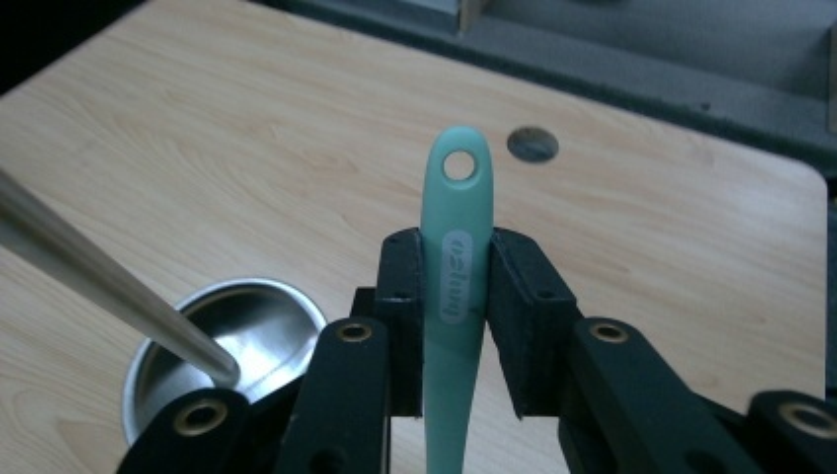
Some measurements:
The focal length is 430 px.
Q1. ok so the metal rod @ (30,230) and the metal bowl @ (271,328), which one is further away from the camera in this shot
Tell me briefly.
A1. The metal bowl is the more distant one.

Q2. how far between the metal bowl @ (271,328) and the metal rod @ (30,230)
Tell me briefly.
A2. About 19.3 cm.

